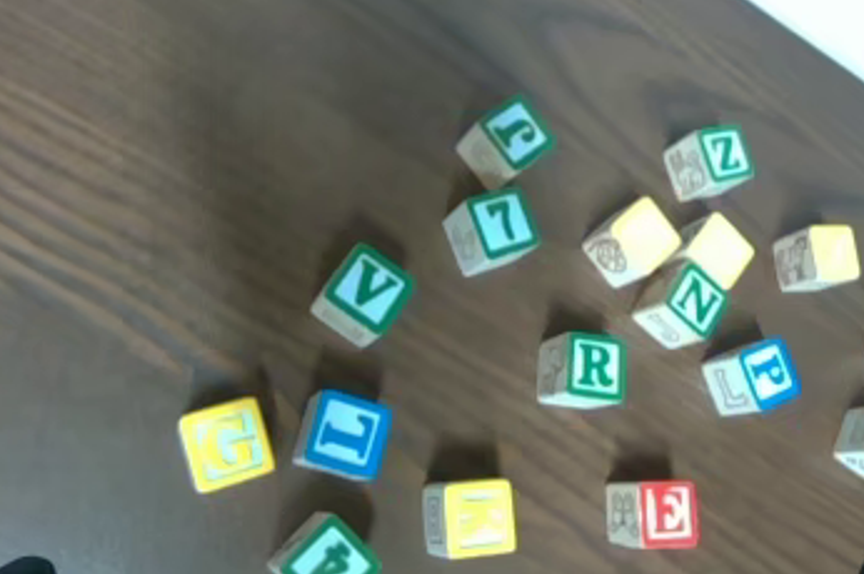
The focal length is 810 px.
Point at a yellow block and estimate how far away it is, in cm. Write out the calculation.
Pixel: (717, 248)
Edges: (688, 227), (745, 268)
Size in pixels = √((745 − 688)² + (268 − 227)²) = 70 px
Physical size ≈ 3.5 cm
Depth = focal length × physical size / size in pixels = 810 × 3.5 / 70 = 40.5 cm
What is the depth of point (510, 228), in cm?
36.9
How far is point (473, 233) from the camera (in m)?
0.367
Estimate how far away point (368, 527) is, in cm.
35.1
